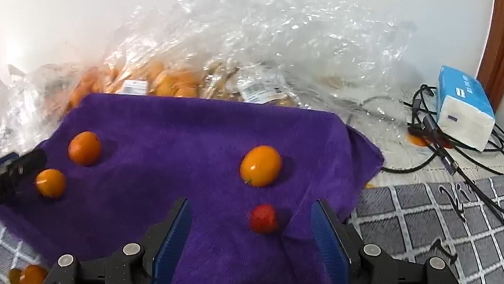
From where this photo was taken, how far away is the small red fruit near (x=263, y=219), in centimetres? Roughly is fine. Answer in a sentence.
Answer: The range from the camera to the small red fruit near (x=263, y=219) is 16 centimetres.
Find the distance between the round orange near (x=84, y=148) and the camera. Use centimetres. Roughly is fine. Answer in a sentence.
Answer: The round orange near (x=84, y=148) appears at a camera distance of 21 centimetres.
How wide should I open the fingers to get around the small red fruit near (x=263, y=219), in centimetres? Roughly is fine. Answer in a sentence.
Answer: The small red fruit near (x=263, y=219) is approximately 2 centimetres in width.
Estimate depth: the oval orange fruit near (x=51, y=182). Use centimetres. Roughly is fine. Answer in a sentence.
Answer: From the viewpoint of this photo, the oval orange fruit near (x=51, y=182) is 18 centimetres away.
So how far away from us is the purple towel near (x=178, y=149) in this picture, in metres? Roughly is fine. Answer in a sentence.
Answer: The purple towel near (x=178, y=149) has a depth from the camera of 0.24 metres.
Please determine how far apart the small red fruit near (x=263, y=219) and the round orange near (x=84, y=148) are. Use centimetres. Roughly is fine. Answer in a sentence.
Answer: Measured in 3D, the distance from the small red fruit near (x=263, y=219) to the round orange near (x=84, y=148) is 21 centimetres.
